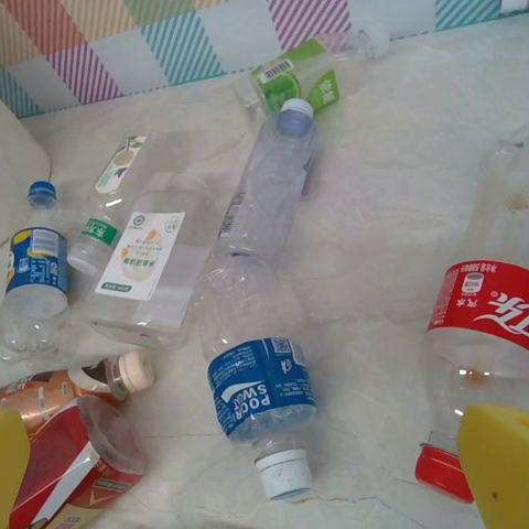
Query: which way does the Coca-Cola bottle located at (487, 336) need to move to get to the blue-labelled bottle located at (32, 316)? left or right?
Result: left
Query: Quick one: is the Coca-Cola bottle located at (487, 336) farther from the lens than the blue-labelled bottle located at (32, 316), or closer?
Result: closer
